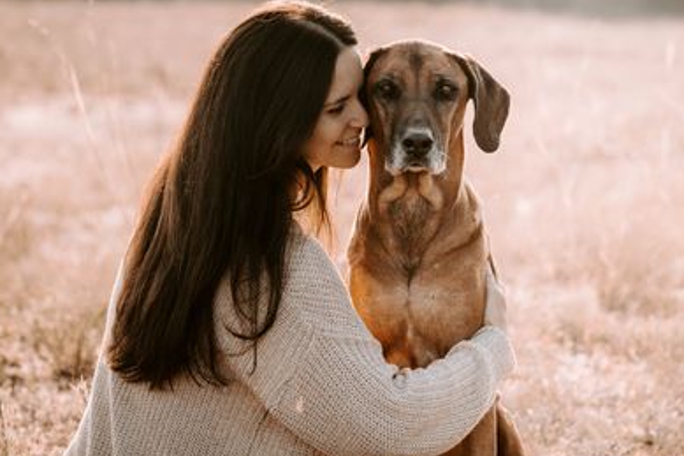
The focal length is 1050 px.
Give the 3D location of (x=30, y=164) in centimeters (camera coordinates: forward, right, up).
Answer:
(910, -270, 55)

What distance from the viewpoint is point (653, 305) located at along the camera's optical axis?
5.74m

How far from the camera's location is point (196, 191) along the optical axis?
277cm

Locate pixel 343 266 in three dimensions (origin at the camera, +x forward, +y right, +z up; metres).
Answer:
(3.41, 0.01, -0.13)

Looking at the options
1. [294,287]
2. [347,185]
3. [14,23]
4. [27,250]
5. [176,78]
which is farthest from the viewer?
[14,23]

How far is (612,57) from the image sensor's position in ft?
50.8

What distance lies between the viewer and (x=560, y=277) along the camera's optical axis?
6.25 m

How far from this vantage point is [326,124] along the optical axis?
2.91 m

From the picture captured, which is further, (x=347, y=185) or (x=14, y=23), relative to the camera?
(x=14, y=23)

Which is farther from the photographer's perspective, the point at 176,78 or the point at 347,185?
the point at 176,78

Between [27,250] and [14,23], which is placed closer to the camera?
[27,250]

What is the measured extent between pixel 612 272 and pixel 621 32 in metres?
14.7

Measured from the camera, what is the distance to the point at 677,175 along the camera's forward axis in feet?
23.4

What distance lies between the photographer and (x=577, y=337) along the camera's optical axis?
5.33 metres

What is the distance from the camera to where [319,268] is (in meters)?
2.73

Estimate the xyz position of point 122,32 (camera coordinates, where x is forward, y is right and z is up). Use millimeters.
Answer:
(16748, -3507, 3113)

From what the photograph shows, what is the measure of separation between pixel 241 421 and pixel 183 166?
2.33 ft

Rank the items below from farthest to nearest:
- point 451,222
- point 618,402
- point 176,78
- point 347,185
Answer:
point 176,78 > point 347,185 > point 618,402 > point 451,222

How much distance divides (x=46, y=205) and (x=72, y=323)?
286cm

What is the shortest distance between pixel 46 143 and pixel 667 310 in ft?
20.8

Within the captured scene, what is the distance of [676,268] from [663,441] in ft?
7.49

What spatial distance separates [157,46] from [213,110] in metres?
13.0

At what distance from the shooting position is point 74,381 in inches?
181
